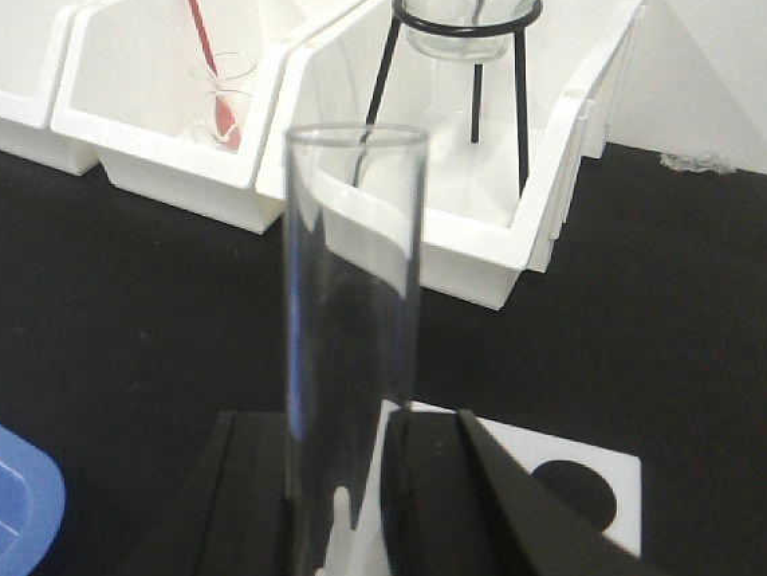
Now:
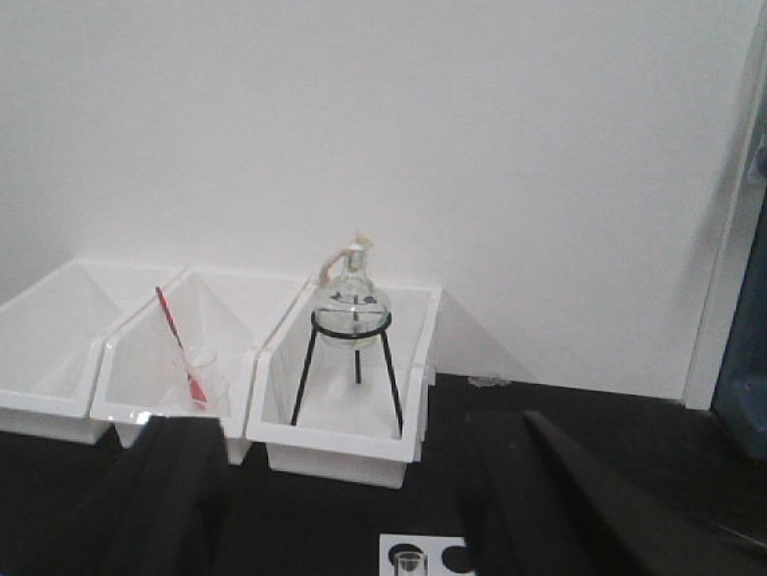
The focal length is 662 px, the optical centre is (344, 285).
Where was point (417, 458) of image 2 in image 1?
[538, 265]
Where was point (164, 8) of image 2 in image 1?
out of view
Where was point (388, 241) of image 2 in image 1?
out of view
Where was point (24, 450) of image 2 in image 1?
out of view
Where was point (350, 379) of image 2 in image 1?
[462, 132]
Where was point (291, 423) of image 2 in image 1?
[349, 183]
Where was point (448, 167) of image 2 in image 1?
out of view
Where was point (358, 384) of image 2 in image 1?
[474, 143]
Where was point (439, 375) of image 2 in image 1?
[610, 144]
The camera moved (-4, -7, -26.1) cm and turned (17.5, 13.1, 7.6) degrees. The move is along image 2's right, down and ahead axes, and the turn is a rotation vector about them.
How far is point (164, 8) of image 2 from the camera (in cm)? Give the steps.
In image 1: out of view, so can't triangulate
Estimated depth ≈ 69.3 cm
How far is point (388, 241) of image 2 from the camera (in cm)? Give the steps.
In image 1: out of view, so can't triangulate
Estimated depth ≈ 74.6 cm
